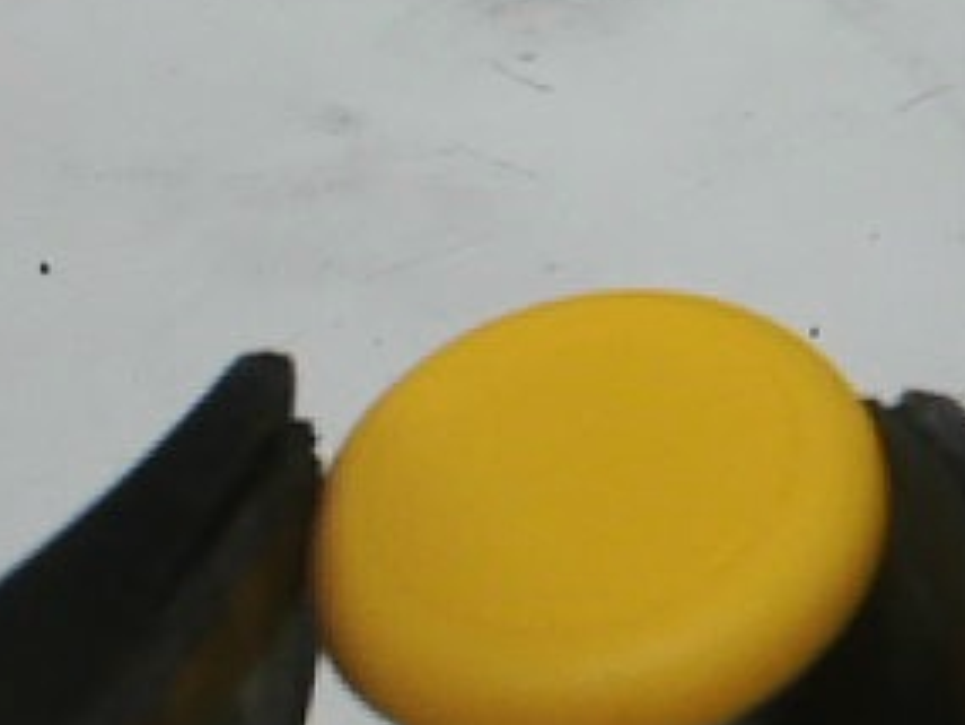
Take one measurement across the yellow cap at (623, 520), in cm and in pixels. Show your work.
Real span ≈ 3.8 cm
Edges: (315, 589), (883, 463)
Span in the image = √((883 - 315)² + (589 - 463)²) = 582 px
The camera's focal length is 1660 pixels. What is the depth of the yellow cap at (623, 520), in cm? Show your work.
Distance from the camera = focal length · real span / span in the image = 1660 · 3.8 / 582 = 10.8 cm
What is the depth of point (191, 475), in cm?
10.0
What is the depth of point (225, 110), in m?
0.261
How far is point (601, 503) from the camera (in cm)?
10.8
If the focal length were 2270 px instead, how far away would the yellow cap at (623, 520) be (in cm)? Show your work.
Distance from the camera = focal length · real span / span in the image = 2270 · 3.8 / 582 = 14.8 cm
